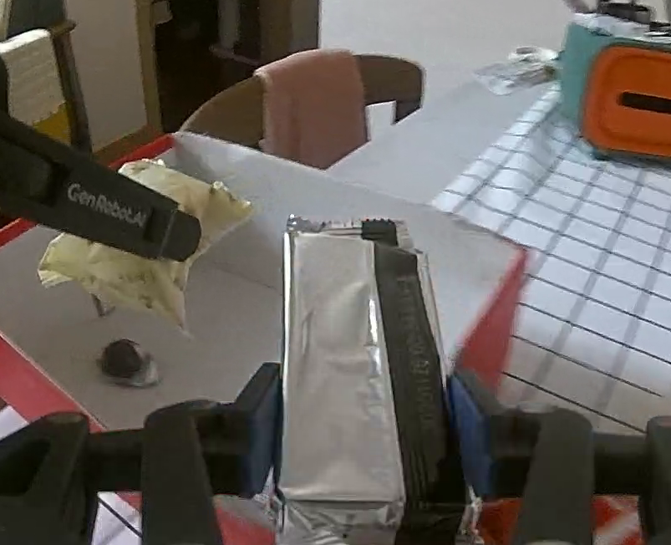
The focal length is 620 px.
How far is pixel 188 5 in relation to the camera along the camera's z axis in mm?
3214

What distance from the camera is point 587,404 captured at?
38.2 centimetres

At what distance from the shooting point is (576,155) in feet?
2.198

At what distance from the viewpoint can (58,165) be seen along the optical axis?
0.443 feet

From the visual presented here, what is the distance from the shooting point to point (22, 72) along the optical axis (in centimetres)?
158.0

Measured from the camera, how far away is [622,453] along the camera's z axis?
0.085 m

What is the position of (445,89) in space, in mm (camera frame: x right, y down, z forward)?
(220, -368, 1202)

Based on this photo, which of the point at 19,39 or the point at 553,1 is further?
the point at 19,39

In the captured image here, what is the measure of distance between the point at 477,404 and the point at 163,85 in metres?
2.994

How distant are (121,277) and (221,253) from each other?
0.255 m

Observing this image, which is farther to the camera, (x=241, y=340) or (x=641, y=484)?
(x=241, y=340)

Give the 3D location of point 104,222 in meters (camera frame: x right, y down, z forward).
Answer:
(-0.061, -0.012, 0.155)

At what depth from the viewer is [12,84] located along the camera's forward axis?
1.555 m

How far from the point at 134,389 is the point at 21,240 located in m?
0.121

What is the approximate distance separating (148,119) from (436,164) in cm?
187.8

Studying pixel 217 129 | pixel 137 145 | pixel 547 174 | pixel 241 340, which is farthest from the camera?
pixel 137 145

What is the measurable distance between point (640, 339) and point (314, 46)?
2.866 m

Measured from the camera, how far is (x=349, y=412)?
0.127 m

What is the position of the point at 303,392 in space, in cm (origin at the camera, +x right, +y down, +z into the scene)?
(-0.7, 2.5, 13.0)

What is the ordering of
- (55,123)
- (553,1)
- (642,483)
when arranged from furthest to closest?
(55,123) > (553,1) > (642,483)

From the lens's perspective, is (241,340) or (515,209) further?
(515,209)

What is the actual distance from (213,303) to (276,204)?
0.093 m

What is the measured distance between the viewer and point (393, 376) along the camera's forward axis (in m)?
0.135
